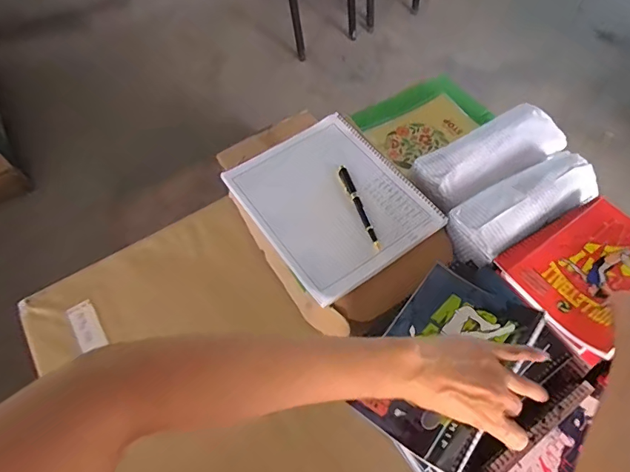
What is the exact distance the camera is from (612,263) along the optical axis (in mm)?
504

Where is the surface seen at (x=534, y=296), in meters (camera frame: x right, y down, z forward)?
(0.269, 0.074, 0.496)

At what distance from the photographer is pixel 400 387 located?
1.134 feet

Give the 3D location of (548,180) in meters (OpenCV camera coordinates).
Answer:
(0.346, -0.083, 0.596)

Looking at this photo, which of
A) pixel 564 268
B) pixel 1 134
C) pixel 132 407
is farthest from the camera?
pixel 1 134

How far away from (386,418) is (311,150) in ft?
1.369

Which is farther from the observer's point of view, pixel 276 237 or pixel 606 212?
pixel 276 237

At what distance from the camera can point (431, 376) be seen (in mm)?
350

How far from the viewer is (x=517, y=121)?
0.685m

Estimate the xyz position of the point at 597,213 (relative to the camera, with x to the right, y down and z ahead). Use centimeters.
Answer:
(38.8, -3.1, 54.2)

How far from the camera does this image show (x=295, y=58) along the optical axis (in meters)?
2.669

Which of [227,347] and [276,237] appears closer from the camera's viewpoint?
[227,347]

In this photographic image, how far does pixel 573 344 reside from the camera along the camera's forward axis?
0.459 metres

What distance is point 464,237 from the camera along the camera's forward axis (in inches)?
22.69

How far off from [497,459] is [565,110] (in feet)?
7.973

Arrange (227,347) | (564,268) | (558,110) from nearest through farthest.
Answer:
(227,347)
(564,268)
(558,110)

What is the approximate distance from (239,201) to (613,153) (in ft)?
7.355

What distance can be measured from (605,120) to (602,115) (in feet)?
0.102

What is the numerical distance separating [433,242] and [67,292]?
535mm

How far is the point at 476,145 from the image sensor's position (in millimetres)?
661

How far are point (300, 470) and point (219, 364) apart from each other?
32.5 centimetres

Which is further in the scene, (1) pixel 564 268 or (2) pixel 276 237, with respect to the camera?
(2) pixel 276 237

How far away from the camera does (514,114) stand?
0.701 metres
